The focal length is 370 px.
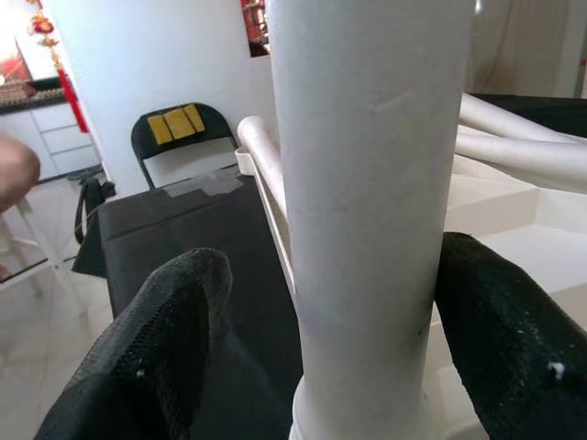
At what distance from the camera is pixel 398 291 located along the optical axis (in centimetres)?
7.7

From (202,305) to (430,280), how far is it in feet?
0.165

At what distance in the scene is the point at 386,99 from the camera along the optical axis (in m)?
0.060

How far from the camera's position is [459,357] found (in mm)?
78

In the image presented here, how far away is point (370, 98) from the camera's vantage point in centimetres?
6.0

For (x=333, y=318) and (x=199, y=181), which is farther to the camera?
(x=199, y=181)

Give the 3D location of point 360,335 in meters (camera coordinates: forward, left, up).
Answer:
(0.082, -0.015, -0.026)

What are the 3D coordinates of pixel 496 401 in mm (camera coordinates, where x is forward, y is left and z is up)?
(66, -36, -33)

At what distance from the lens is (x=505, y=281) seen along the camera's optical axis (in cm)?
6.9

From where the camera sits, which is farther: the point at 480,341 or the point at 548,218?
the point at 548,218

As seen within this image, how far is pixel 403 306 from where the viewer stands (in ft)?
0.261

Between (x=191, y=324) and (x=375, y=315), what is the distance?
0.126 ft

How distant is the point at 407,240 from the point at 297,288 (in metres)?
0.030

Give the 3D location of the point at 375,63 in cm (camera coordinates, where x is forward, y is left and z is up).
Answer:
(5.8, -1.3, 2.4)

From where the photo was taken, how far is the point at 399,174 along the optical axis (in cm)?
6.6

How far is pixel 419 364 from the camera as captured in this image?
0.092m

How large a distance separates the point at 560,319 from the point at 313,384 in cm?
6.0

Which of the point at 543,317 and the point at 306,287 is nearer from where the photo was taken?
the point at 543,317

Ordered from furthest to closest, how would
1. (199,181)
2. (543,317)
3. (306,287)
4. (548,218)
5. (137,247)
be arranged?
(199,181) > (137,247) > (548,218) > (306,287) > (543,317)

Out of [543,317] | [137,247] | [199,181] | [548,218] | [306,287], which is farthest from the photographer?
[199,181]

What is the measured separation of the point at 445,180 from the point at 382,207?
0.015 metres

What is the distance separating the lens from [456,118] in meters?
0.068

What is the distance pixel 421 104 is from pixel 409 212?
2.0 centimetres
